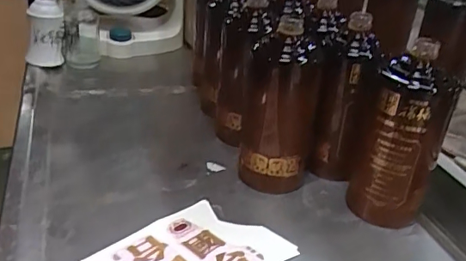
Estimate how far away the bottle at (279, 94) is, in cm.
54.2
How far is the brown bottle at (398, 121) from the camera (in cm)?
50.5
